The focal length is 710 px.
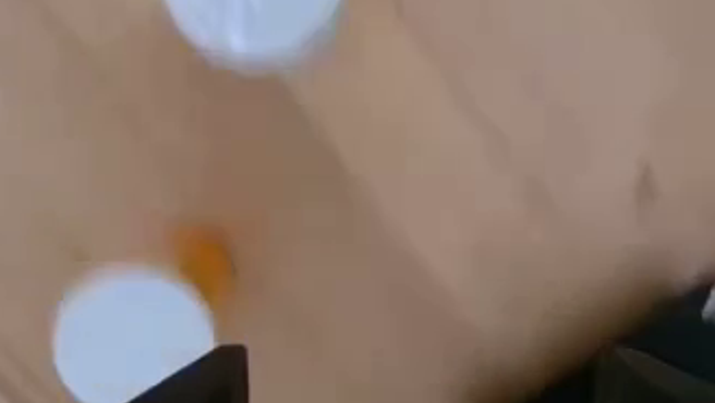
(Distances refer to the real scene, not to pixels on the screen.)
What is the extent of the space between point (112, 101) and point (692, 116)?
184 millimetres

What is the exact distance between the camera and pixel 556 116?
224 millimetres

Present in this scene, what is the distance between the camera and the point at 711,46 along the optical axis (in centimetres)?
22.1

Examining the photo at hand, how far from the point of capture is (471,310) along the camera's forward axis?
0.772 feet

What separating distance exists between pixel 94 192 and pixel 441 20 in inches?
4.82

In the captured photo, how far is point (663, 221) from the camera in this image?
23.0 centimetres

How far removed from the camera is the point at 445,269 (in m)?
0.233

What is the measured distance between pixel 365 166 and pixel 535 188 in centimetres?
5.6

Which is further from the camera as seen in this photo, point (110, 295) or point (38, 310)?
point (38, 310)

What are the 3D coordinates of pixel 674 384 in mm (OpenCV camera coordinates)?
(40, 23, 86)

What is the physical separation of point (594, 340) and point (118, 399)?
0.155 metres

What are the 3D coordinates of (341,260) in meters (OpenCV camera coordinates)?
(-0.005, 0.020, 0.232)

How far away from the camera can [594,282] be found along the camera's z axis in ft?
0.766

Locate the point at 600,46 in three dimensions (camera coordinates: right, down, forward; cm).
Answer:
(7.6, -4.8, 22.1)

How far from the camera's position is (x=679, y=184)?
0.228 metres

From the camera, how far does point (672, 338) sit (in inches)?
8.49

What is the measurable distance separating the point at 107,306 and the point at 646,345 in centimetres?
16.0

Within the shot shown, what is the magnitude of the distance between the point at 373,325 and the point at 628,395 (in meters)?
0.143

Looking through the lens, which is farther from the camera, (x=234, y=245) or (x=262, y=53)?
(x=234, y=245)

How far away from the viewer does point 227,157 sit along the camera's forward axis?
0.226 m
